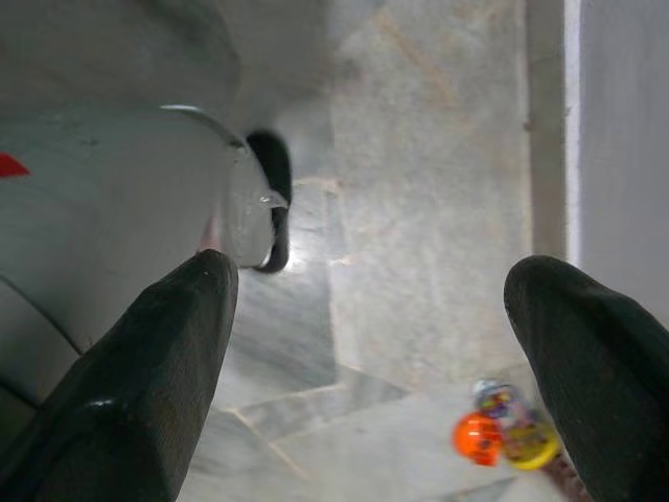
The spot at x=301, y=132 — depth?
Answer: From the lens, the spot at x=301, y=132 is about 57.7 cm away.
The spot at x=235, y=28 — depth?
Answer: From the lens, the spot at x=235, y=28 is about 53.9 cm away.
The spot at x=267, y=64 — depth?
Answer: From the lens, the spot at x=267, y=64 is about 55.2 cm away.
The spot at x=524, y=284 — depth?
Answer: From the lens, the spot at x=524, y=284 is about 9.4 cm away.
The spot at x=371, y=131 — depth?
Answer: From the lens, the spot at x=371, y=131 is about 58.5 cm away.
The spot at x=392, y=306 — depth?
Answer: From the lens, the spot at x=392, y=306 is about 64.9 cm away.
